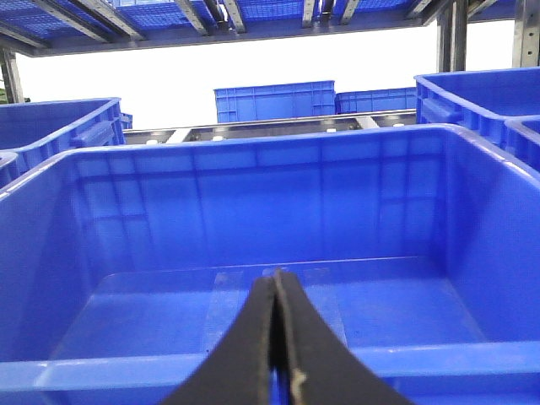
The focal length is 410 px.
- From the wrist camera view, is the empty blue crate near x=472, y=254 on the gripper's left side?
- Nope.
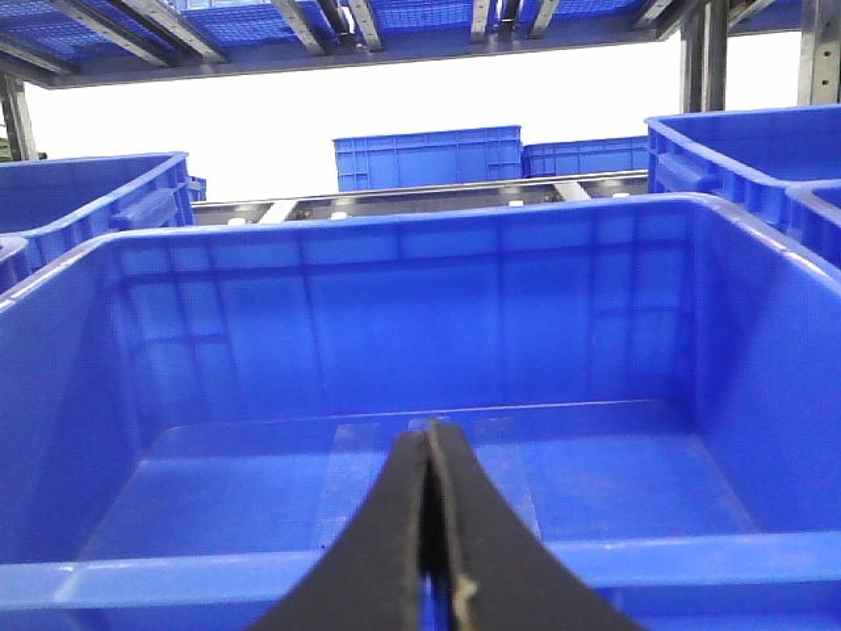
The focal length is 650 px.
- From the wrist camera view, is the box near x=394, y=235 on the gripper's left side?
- Yep.
